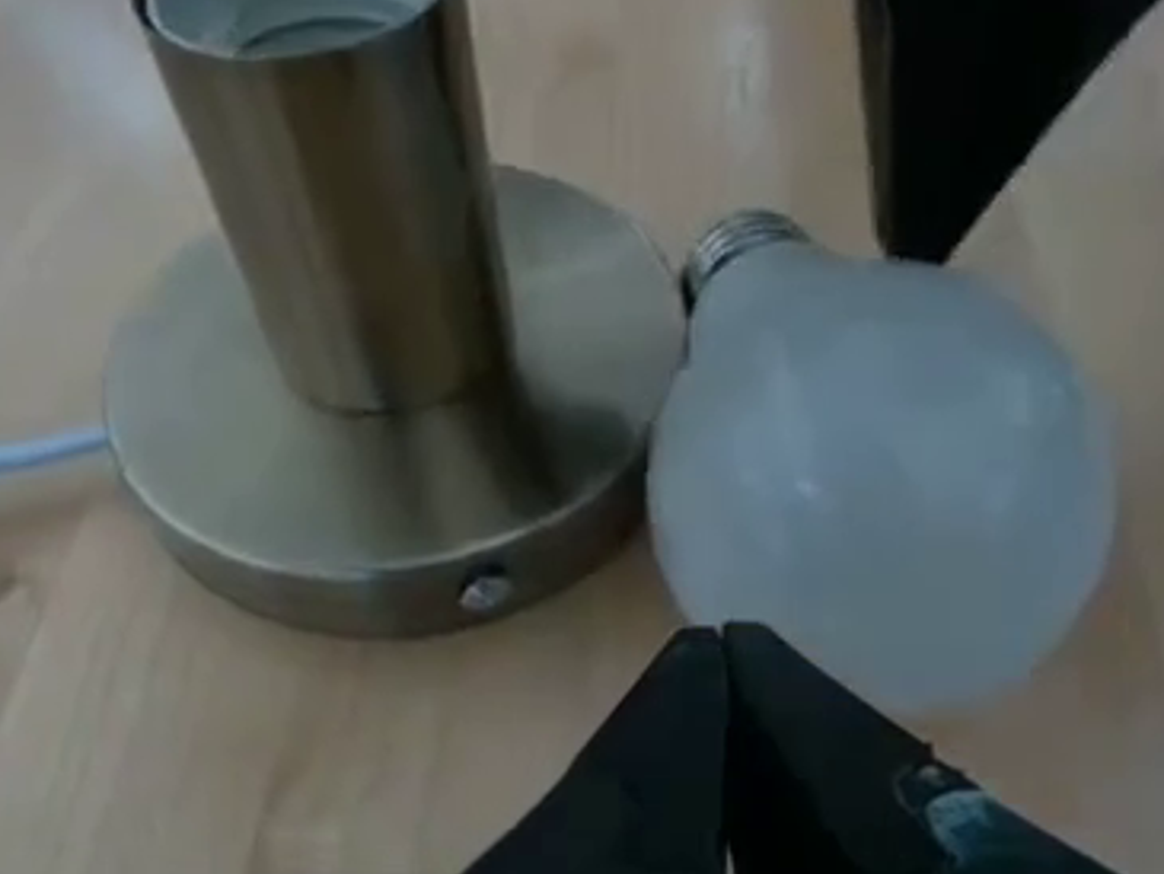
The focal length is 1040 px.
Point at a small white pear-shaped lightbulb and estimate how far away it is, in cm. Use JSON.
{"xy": [878, 470], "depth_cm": 12.2}
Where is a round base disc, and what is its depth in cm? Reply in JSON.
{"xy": [368, 521], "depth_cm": 15.8}
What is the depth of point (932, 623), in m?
0.125
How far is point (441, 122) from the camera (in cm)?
13.1
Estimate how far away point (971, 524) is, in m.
0.122
